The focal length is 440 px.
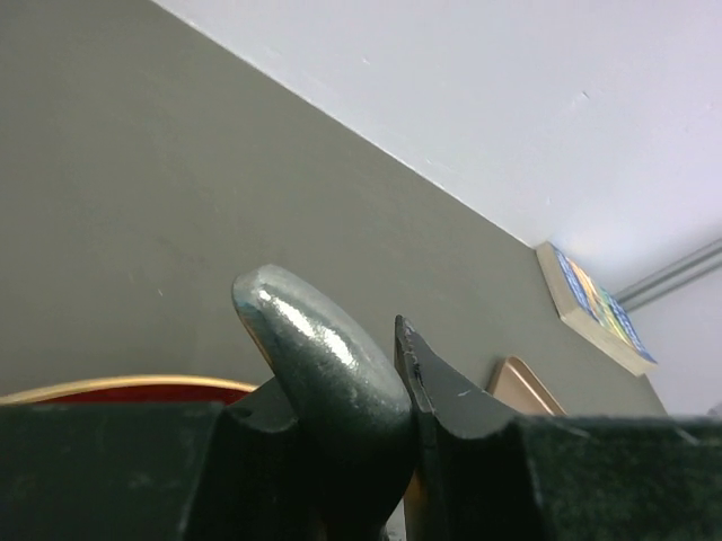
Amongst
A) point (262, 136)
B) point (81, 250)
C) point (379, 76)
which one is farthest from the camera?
point (379, 76)

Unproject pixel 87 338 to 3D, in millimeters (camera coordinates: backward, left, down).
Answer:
(-173, 111, 27)

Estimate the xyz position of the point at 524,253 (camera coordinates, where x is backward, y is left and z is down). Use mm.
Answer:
(-601, -215, -25)

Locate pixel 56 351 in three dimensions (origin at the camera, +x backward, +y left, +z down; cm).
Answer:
(-16.4, 11.6, 3.0)

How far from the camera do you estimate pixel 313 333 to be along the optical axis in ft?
0.21

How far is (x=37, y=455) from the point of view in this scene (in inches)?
1.26

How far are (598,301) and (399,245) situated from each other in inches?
15.55

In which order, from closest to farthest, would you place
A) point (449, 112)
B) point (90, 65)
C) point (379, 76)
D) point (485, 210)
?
point (90, 65) → point (379, 76) → point (449, 112) → point (485, 210)

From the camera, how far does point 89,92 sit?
0.24 meters

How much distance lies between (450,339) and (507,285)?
0.574 feet

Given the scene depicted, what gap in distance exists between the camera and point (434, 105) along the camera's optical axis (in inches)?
17.38

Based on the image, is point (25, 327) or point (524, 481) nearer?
point (524, 481)

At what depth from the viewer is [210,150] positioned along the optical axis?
0.28 metres

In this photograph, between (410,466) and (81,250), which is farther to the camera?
(81,250)

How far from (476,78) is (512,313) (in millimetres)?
240

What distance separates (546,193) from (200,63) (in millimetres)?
423

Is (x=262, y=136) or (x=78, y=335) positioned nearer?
(x=78, y=335)

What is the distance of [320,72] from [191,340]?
0.965ft

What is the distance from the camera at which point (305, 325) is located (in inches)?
2.48

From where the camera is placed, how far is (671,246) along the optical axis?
67.6 cm

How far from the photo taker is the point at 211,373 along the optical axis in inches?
7.89

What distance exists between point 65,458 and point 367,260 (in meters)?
0.30

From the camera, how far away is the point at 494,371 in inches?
14.69
